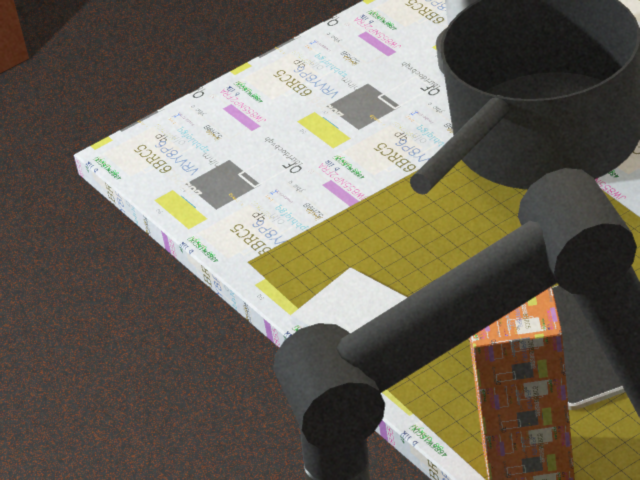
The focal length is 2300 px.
| the tile at pixel 348,302 vs the surface at 491,274 nearer | surface at 491,274 |
| range to the pot at pixel 538,68 (feet) | 8.0 |
| camera-to-box at pixel 524,394 distance (feet) | 6.3 |
| Distance (the tile at pixel 348,302, the box at pixel 524,394) (feet) | 1.1 |
| distant one of the surface at 140,459, the surface at 628,321 | surface at 140,459 |
| true distance the surface at 172,58 to the pot at pixel 538,68 (feet) | 4.8 |
| more distant: the surface at 130,429 or the surface at 291,404 | surface at 130,429 |
| which nearer the surface at 608,146 or the surface at 172,58 | surface at 608,146 |
